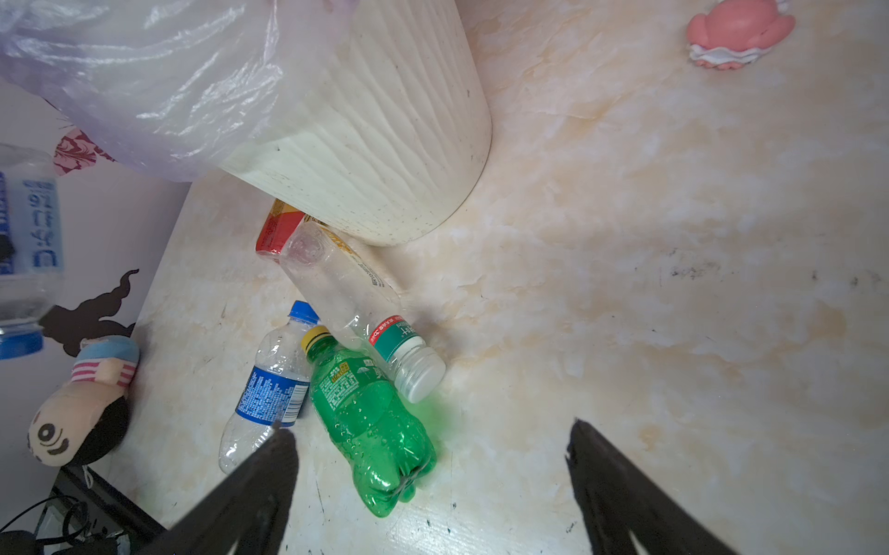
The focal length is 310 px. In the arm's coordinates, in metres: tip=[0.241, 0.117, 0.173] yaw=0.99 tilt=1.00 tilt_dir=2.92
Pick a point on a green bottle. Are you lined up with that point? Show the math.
Green bottle: pixel (381, 438)
Spot straight below the gripper: (542, 435)
Offset right in the picture ≈ -0.106 m
Offset up in the picture ≈ -0.003 m
Picture right, in the arm's axes = (cos(yaw), sin(yaw)) = (cos(0.99), sin(0.99)) = (0.549, 0.836)
Picture up, in the arm's axes = (-sin(yaw), cos(yaw)) = (-0.836, 0.549)
Move = offset right * picture right + offset up * picture up = -0.106 * (0.549, 0.836) + (-0.003) * (-0.836, 0.549) = (-0.056, -0.090) m
Goal = tip + move = (0.241, 0.117) + (-0.056, -0.090) = (0.185, 0.027) m
Length of the move = sqrt((-0.056)^2 + (-0.090)^2) = 0.106 m
Lined up (within 0.02 m)? 0.106 >= 0.02, so no
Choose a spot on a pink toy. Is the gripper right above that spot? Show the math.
Pink toy: pixel (729, 35)
Spot straight below the gripper: (542, 435)
Offset right in the picture ≈ 0.175 m
Offset up in the picture ≈ 0.249 m
Picture right, in the arm's axes = (cos(yaw), sin(yaw)) = (cos(0.99), sin(0.99)) = (0.549, 0.836)
Picture up, in the arm's axes = (-sin(yaw), cos(yaw)) = (-0.836, 0.549)
Move = offset right * picture right + offset up * picture up = 0.175 * (0.549, 0.836) + 0.249 * (-0.836, 0.549) = (-0.112, 0.283) m
Goal = tip + move = (0.241, 0.117) + (-0.112, 0.283) = (0.129, 0.400) m
Length of the move = sqrt((-0.112)^2 + 0.283^2) = 0.304 m
Lined up (within 0.02 m)? 0.304 >= 0.02, so no
